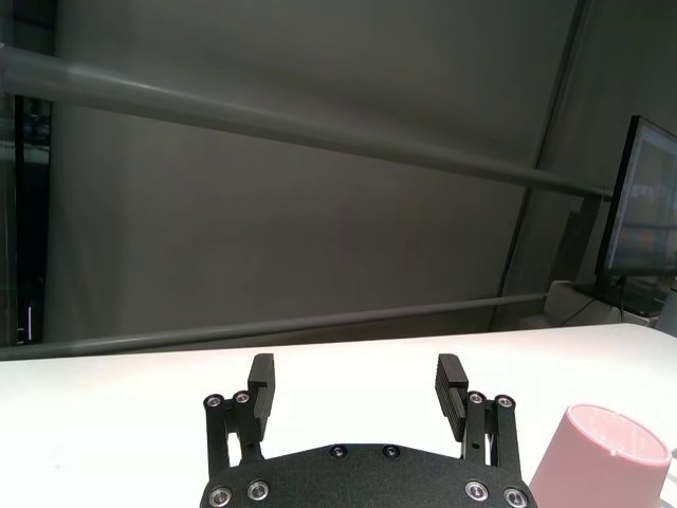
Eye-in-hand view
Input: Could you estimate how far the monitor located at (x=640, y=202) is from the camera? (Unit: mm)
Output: 989 millimetres
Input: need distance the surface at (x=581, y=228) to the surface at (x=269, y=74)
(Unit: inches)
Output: 41.3 inches
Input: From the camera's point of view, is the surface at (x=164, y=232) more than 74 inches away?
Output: No
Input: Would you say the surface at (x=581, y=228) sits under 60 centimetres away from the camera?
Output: No
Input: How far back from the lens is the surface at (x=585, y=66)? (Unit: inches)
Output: 54.0 inches
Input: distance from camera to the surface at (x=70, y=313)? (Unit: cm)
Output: 72.3 centimetres
